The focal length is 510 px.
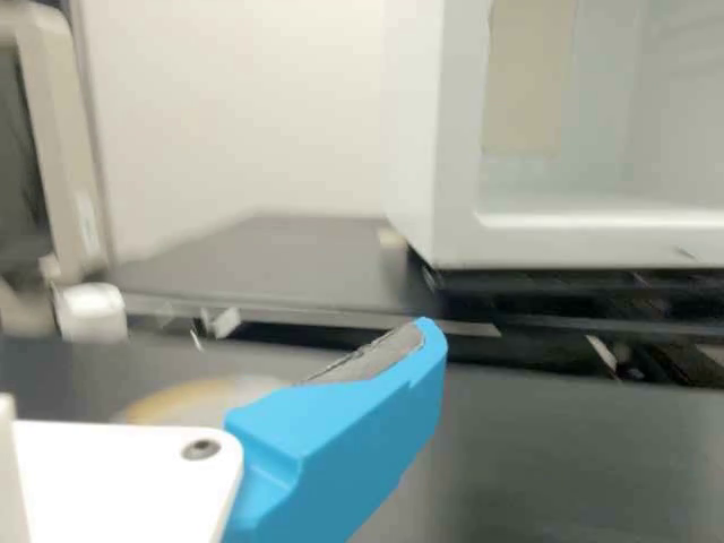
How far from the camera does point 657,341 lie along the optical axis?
0.387 meters

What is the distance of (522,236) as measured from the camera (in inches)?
16.01

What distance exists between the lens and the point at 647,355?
1.324 feet

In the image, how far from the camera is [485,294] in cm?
41.5

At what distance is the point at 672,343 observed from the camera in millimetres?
388

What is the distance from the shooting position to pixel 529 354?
400 mm

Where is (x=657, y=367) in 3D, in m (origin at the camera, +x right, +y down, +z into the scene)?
(0.231, 0.075, 0.400)

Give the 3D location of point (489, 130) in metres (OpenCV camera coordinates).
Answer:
(0.165, -0.181, 0.662)

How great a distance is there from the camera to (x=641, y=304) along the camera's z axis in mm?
407

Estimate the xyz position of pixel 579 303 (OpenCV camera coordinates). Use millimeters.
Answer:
(175, 26, 410)

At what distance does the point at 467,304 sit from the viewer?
1.406 ft

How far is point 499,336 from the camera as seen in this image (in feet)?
1.318

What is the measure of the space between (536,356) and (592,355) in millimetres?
42
